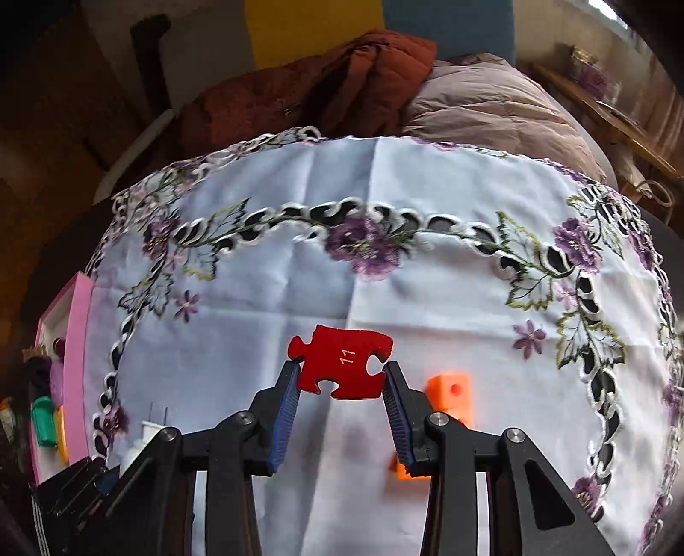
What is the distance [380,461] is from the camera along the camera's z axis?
0.132m

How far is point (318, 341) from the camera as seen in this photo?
0.119 meters

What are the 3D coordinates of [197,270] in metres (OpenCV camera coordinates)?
(-0.125, -0.026, 0.206)

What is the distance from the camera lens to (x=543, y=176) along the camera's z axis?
0.673 feet

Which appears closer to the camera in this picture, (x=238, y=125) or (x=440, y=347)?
(x=440, y=347)

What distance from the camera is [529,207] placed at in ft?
0.627

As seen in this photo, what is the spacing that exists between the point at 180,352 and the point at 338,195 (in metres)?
0.185

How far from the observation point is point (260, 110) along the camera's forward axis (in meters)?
0.414

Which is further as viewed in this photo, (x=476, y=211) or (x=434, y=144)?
(x=434, y=144)

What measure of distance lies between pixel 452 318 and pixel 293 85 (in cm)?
52.2

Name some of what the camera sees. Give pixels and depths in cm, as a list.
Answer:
- cloth (384, 180): 21.8 cm

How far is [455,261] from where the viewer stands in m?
0.179

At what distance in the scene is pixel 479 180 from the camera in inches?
8.33

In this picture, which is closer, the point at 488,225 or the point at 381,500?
the point at 381,500

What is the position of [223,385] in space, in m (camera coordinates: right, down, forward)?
(-0.081, 0.059, 0.162)

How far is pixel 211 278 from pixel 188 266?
0.034m

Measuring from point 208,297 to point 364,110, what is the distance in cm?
39.3

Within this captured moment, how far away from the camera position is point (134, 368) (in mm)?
172
